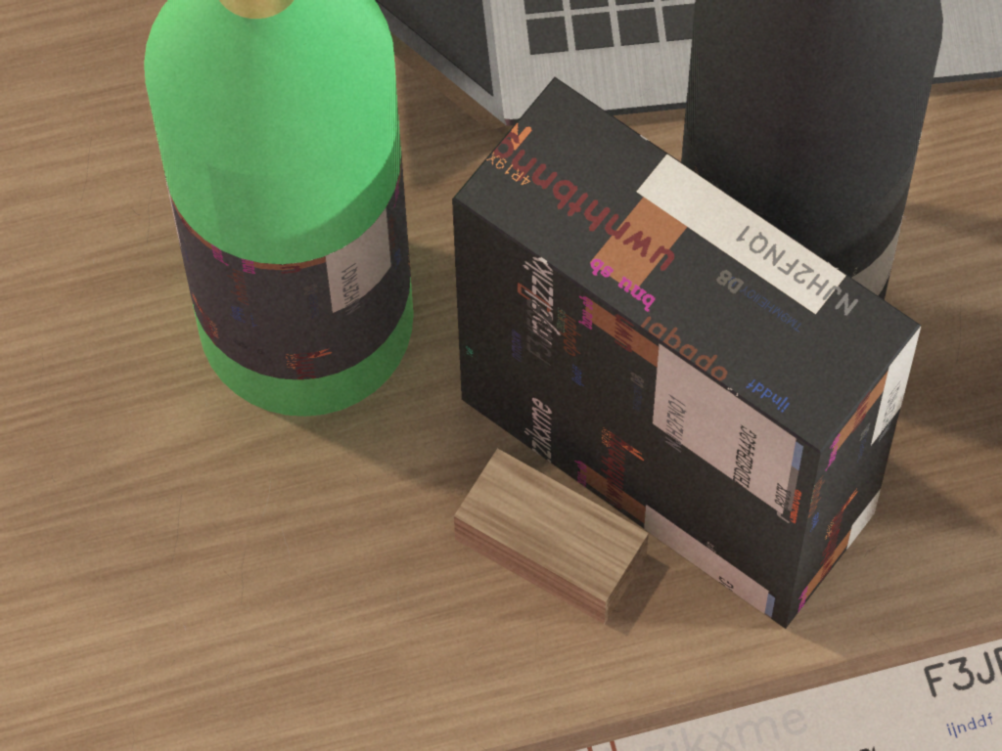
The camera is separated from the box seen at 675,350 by 134 cm.
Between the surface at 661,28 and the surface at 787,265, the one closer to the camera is the surface at 787,265.
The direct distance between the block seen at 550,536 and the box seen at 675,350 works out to 18 cm.
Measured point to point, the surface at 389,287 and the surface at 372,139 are 14 cm apart.
